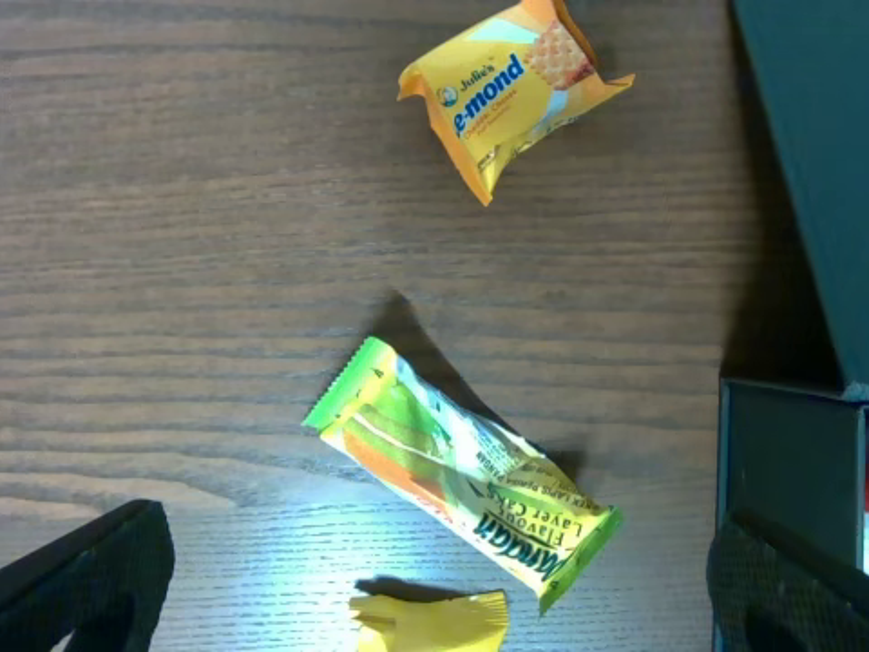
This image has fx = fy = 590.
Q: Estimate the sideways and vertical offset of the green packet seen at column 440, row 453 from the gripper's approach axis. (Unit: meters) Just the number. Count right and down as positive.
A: (+0.002, +0.070)
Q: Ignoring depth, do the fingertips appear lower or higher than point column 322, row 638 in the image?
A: higher
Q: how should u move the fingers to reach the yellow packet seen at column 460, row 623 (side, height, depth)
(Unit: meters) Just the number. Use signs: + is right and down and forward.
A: (+0.011, +0.140, +0.089)
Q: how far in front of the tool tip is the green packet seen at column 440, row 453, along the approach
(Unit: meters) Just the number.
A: 0.110
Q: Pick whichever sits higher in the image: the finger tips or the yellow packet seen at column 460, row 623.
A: the finger tips
